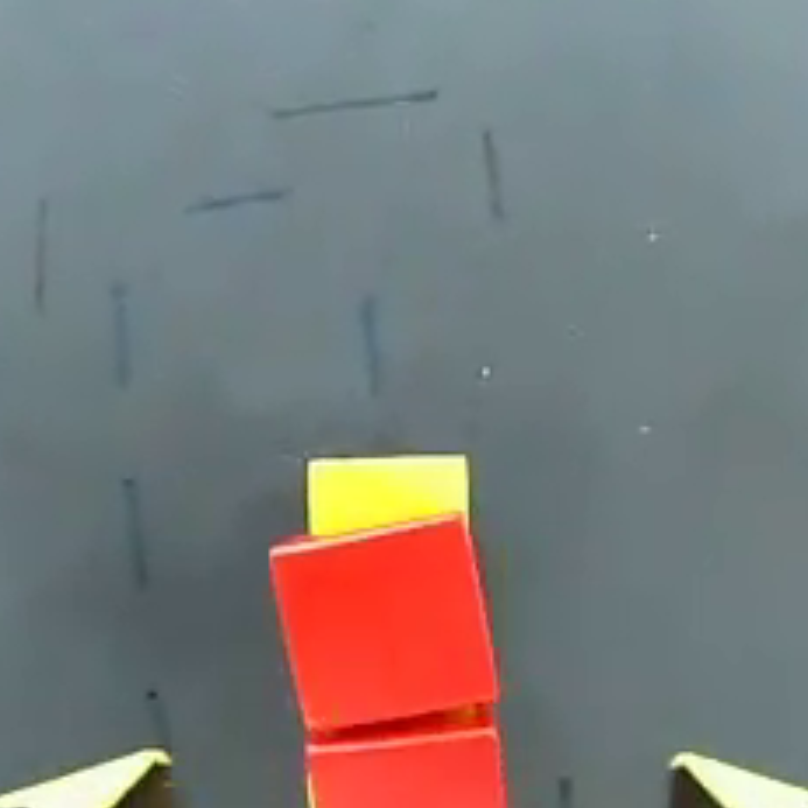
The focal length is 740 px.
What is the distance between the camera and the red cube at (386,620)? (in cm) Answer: I'd say 11.0 cm.
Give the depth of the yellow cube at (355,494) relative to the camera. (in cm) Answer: It's about 14.0 cm away.
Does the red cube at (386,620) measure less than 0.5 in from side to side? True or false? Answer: false
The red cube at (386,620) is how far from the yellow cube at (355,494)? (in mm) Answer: It comes to 37 mm.
